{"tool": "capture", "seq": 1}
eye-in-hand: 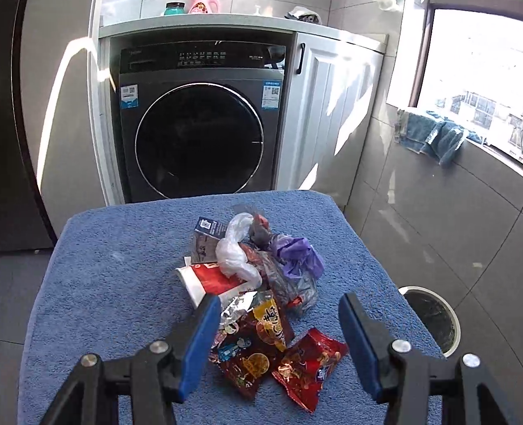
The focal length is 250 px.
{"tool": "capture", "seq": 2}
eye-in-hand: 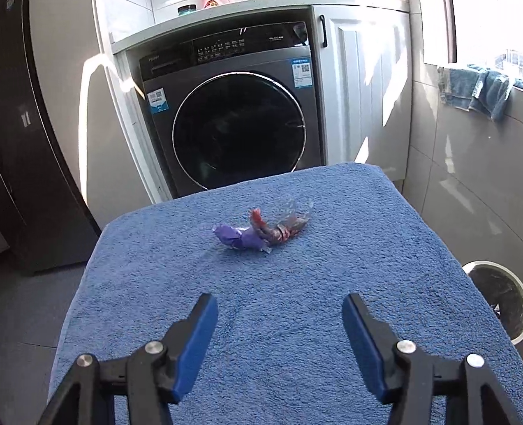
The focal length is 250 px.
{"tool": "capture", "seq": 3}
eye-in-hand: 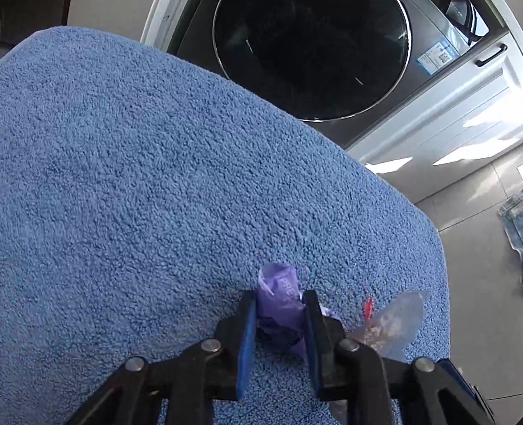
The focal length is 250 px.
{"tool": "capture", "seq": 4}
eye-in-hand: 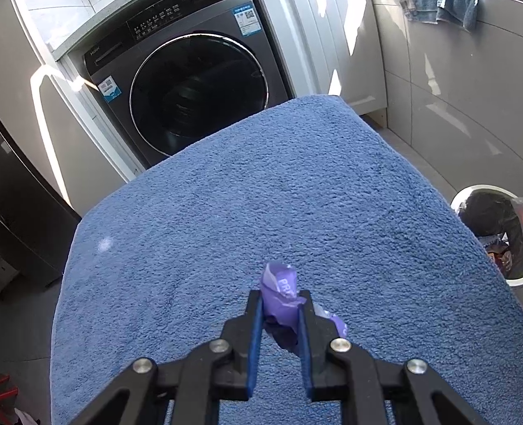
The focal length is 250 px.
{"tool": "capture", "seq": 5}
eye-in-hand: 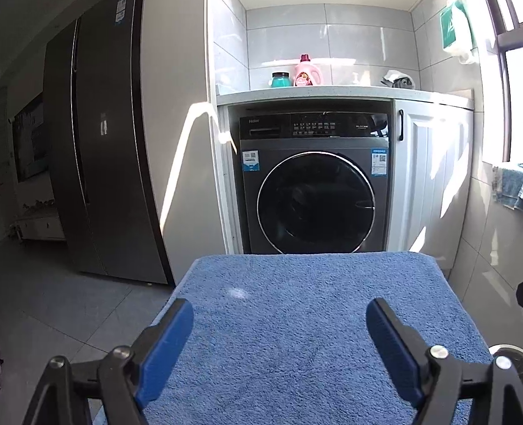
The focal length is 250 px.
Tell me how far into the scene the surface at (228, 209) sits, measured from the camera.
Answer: Roughly 1.085 m
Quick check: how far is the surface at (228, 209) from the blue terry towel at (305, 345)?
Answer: Roughly 0.800 m
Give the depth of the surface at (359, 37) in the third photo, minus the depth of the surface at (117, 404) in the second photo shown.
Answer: 0.265 m
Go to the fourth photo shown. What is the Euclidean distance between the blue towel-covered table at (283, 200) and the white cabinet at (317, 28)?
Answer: Roughly 0.787 m
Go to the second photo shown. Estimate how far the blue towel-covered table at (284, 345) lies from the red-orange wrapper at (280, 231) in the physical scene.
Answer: Roughly 0.155 m
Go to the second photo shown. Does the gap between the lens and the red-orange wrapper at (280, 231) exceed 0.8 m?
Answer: No
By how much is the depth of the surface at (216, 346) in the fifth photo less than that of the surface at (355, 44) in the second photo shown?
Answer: 0.376 m
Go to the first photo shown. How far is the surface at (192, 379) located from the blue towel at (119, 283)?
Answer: Roughly 0.322 m
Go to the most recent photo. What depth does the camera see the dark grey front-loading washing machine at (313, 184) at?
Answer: Roughly 0.963 m
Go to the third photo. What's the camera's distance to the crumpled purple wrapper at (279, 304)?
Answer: Roughly 0.109 m
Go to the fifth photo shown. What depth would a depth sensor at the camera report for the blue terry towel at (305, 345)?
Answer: Roughly 0.343 m
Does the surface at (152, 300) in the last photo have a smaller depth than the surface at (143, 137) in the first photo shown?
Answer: No
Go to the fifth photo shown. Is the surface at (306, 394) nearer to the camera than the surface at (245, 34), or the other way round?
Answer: The surface at (306, 394)
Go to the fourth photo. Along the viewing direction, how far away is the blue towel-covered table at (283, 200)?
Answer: Roughly 0.278 m
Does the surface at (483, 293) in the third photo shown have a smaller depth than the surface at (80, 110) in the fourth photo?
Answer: Yes
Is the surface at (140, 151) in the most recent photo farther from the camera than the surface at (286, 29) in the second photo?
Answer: Yes
